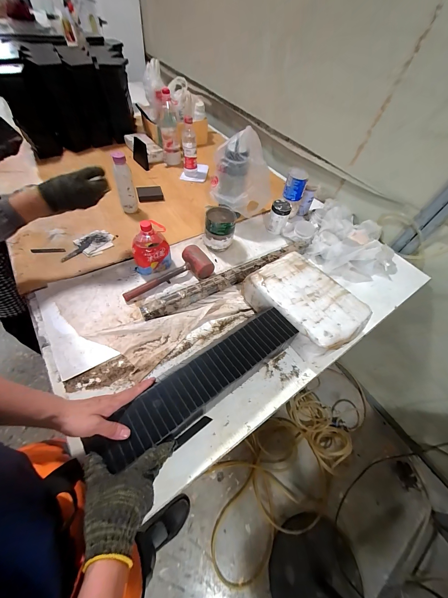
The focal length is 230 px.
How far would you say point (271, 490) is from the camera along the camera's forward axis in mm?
1066

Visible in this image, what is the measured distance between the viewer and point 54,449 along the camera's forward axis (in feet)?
1.40

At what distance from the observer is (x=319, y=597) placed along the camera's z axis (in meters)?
0.88

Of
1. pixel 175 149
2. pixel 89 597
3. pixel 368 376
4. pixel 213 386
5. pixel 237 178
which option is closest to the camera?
pixel 89 597

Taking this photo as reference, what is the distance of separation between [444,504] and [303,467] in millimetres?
673

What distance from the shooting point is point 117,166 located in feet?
2.41

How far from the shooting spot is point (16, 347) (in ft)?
4.24

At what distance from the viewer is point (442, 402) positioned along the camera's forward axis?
1031 mm

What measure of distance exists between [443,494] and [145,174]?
6.731 ft

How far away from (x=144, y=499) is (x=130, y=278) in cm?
53.6

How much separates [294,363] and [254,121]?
1.23 metres

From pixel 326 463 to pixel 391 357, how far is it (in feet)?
1.95

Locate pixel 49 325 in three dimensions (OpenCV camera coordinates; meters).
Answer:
(-0.444, 0.066, 0.584)

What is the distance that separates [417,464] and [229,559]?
1.05 meters

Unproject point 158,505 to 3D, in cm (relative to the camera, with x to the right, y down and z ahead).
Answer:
(-11.8, 37.1, 41.3)

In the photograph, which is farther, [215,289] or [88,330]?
[215,289]

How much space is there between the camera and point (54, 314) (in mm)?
599

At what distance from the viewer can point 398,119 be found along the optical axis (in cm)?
76.6

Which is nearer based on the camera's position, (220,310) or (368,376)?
(220,310)

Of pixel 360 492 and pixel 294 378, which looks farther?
pixel 360 492

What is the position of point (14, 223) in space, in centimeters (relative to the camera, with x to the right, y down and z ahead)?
(-48.8, -17.6, 53.5)

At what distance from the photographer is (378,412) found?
51.70 inches

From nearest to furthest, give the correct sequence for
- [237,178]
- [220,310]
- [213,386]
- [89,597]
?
[89,597]
[213,386]
[220,310]
[237,178]
